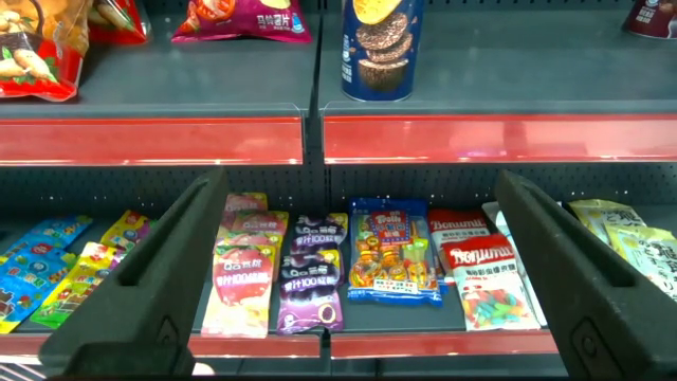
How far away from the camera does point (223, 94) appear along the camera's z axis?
12.00 inches

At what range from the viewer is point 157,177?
69.8 cm

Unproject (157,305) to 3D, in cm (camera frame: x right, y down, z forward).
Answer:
(-3.9, 2.3, 7.3)

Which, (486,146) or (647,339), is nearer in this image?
(647,339)

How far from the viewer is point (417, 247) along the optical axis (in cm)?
65.0

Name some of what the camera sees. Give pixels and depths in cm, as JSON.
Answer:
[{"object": "packets", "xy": [392, 258], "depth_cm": 62.9}]

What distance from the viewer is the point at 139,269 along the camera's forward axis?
81 millimetres

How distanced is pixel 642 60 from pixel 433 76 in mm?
226

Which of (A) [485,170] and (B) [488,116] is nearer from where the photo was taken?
(B) [488,116]

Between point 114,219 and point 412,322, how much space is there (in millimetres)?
658

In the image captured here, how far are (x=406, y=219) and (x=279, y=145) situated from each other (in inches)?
17.82

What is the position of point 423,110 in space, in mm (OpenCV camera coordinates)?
(68, -70, 276)

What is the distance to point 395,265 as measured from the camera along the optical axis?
62.0cm

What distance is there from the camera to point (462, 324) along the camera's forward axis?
1.892 ft

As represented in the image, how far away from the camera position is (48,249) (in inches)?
27.48

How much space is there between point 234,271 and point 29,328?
38.2 centimetres

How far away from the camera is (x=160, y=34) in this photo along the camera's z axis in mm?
435
